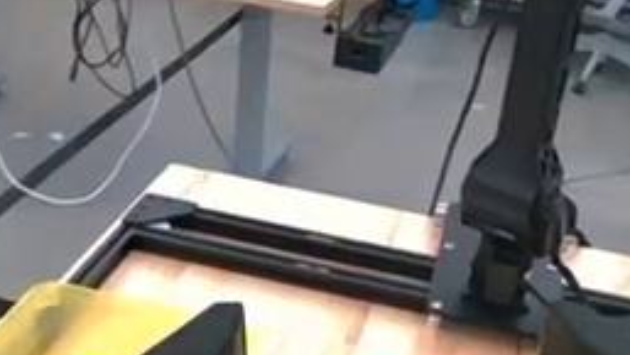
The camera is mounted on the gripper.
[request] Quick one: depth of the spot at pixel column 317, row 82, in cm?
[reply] 360.2
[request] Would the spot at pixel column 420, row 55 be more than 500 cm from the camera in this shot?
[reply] No
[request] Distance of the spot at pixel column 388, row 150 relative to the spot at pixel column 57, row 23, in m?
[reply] 1.908
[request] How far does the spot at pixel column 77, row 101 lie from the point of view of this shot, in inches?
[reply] 126.0
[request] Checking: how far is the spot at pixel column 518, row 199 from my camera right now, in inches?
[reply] 26.8
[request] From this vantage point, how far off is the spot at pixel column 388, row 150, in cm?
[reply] 307.7
